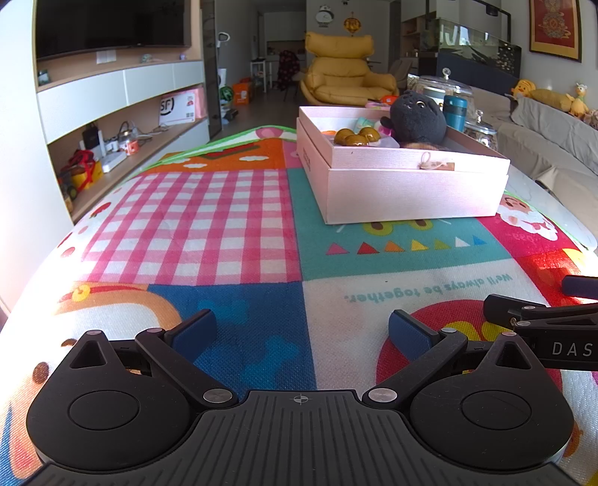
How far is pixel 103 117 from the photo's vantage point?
1203mm

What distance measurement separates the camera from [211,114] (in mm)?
2259

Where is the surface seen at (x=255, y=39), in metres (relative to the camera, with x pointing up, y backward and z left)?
(4.349, -4.649, 0.911)

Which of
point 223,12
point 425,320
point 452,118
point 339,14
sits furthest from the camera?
point 339,14

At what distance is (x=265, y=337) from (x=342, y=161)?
0.136 meters

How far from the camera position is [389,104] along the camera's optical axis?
1054 millimetres

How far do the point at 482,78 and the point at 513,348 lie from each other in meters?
2.725

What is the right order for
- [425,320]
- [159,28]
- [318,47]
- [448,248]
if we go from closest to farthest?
[425,320], [448,248], [159,28], [318,47]

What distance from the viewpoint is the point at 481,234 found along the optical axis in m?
0.226

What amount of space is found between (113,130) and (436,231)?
5.973 ft

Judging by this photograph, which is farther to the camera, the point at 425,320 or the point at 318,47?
the point at 318,47

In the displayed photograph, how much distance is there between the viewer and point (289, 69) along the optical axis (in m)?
3.522

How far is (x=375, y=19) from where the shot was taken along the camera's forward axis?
4131 millimetres

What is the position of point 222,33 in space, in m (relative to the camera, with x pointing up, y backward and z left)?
(2.373, -2.376, 0.853)

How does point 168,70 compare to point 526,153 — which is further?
point 168,70

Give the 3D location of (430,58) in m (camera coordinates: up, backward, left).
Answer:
(1.627, -1.823, -1.140)

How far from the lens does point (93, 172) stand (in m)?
1.001

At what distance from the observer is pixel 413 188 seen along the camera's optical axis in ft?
0.722

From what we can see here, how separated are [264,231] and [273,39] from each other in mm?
6462

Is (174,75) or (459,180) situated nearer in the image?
(459,180)

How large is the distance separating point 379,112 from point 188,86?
208.5cm

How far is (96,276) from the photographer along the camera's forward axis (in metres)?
0.173

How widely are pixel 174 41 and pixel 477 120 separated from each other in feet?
6.582
